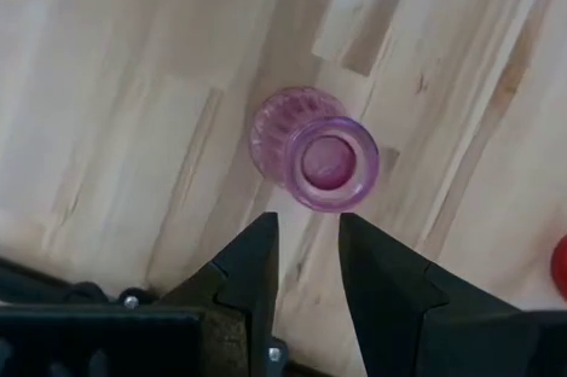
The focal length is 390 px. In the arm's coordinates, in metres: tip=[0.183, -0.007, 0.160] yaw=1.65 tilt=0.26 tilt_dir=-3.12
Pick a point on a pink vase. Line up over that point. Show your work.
Pink vase: at (314, 166)
Spot straight below the gripper: (305, 207)
Error right in the image ≈ 0.003 m
Error up in the image ≈ 0.015 m
Image right, in the arm's axes = (cos(yaw), sin(yaw)) = (cos(1.65), sin(1.65)) = (-0.079, 0.997)
Image up, in the arm's axes = (-sin(yaw), cos(yaw)) = (-0.997, -0.079)
Move = error right × image right + error up × image up = 0.003 × (-0.079, 0.997) + 0.015 × (-0.997, -0.079) = (-0.015, 0.002) m
Target = tip + move = (0.183, -0.007) + (-0.015, 0.002) = (0.168, -0.005) m
Distance to move = √((-0.015)² + 0.002²) = 0.015 m
Already lined up (within 0.02 m)? 0.015 < 0.02, so yes
